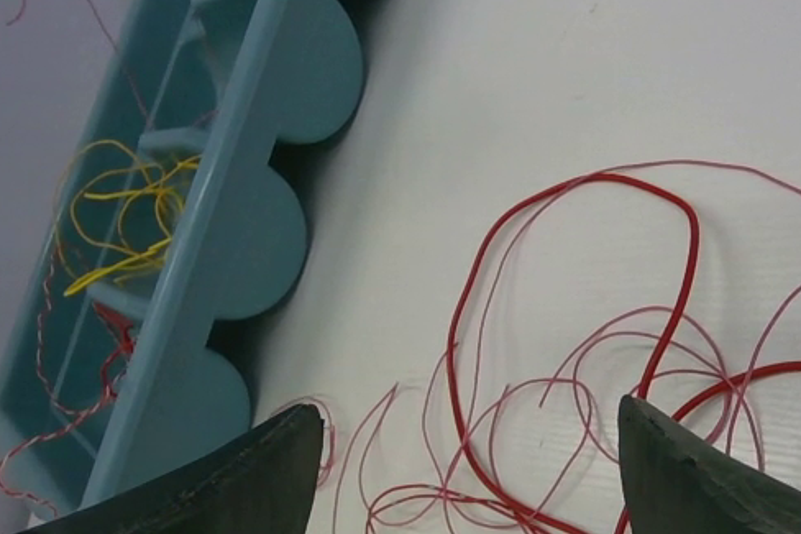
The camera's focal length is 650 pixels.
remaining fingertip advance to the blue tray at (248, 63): 0.260 m
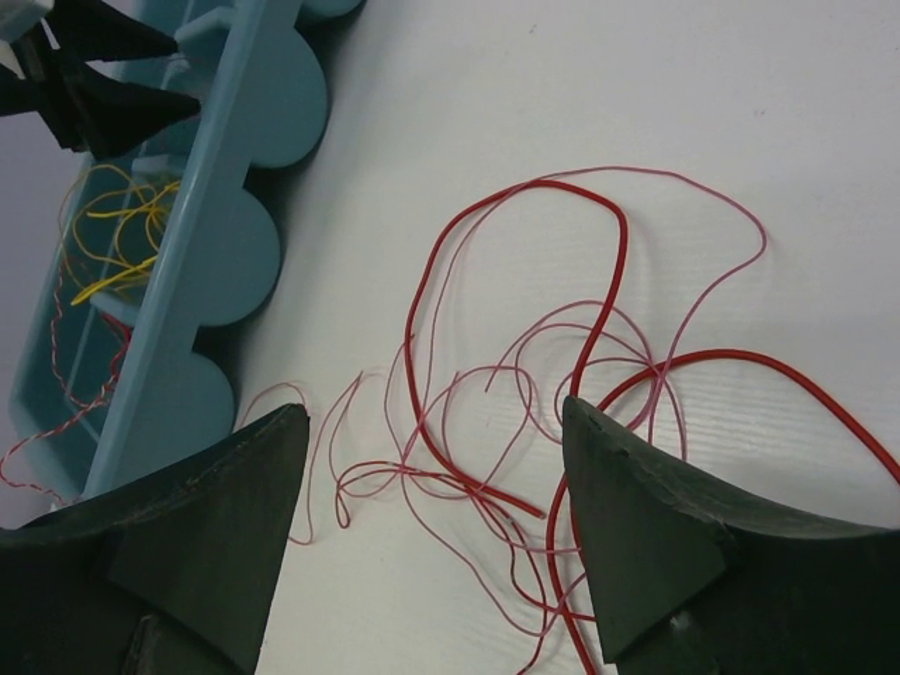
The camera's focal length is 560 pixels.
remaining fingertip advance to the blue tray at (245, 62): 0.271 m
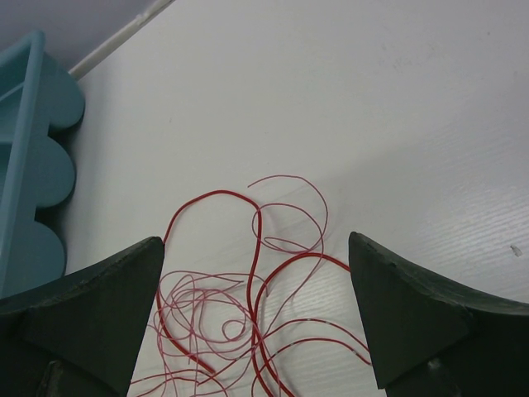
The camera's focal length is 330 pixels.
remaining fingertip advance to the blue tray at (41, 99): 0.297 m
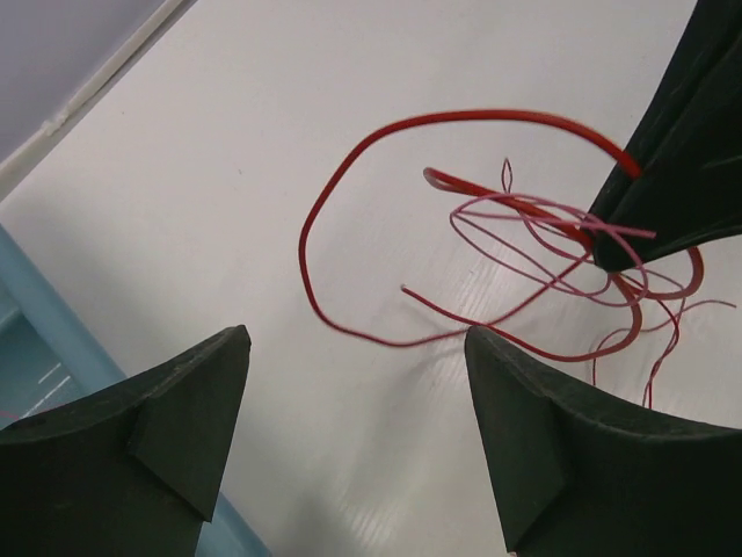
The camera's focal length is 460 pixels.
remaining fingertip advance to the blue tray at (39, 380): 0.070 m
